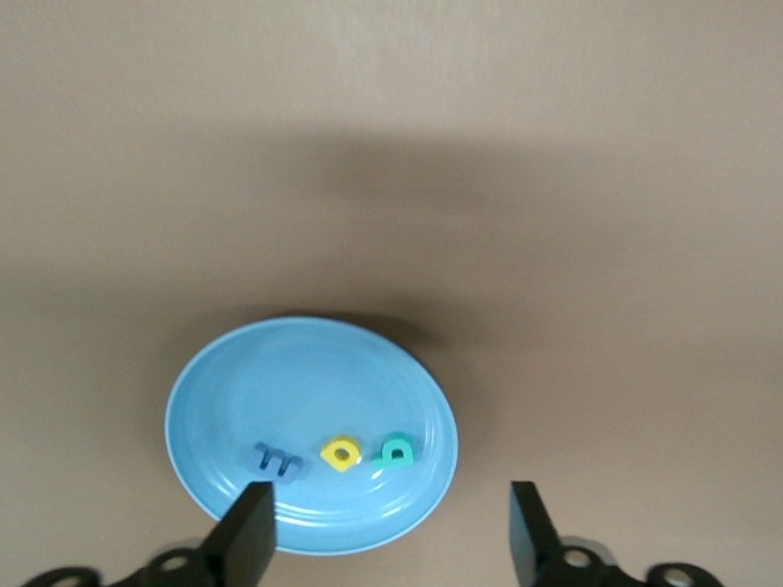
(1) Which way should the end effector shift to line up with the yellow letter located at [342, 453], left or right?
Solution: Hmm, left.
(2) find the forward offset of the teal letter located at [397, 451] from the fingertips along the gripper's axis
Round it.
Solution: 20 cm or so.
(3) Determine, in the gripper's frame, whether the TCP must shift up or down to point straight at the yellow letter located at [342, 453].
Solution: Move down.
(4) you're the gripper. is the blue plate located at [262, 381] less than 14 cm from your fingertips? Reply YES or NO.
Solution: NO
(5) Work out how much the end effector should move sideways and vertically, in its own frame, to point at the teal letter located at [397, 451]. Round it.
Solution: It's 1 cm left and 6 cm down in the gripper's frame.
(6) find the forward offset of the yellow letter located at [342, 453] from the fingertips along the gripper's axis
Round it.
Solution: I'd say 20 cm.
